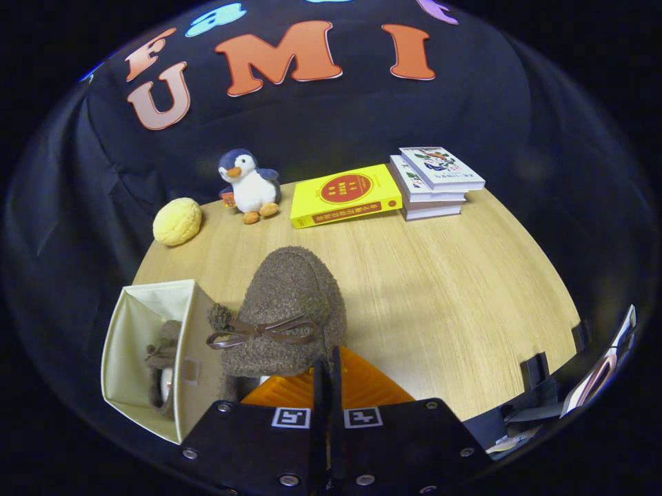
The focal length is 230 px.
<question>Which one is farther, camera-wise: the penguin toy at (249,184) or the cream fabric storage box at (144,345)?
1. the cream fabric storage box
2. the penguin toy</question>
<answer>2</answer>
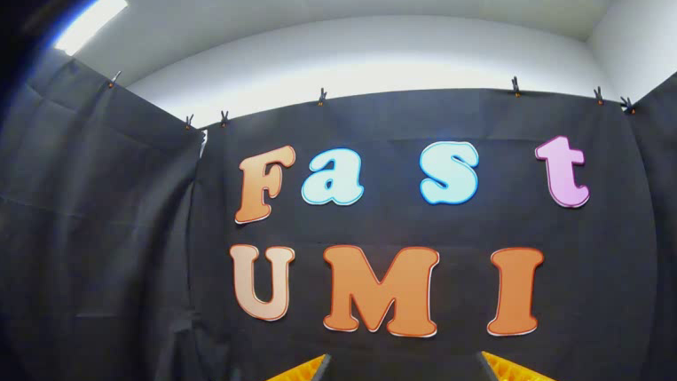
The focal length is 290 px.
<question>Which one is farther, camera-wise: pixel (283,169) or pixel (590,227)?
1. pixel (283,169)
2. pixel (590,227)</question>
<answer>1</answer>
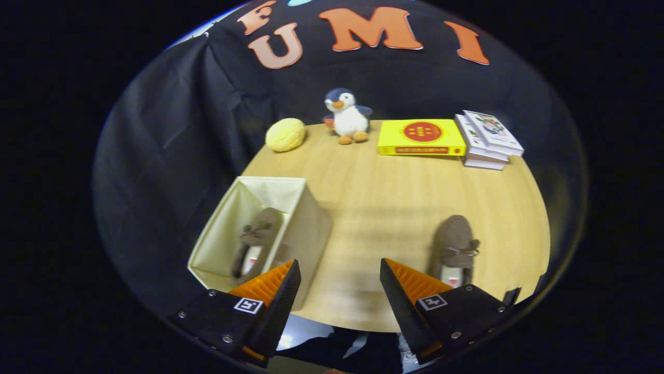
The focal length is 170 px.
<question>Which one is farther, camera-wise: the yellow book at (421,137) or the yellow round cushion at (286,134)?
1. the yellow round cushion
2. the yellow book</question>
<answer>1</answer>
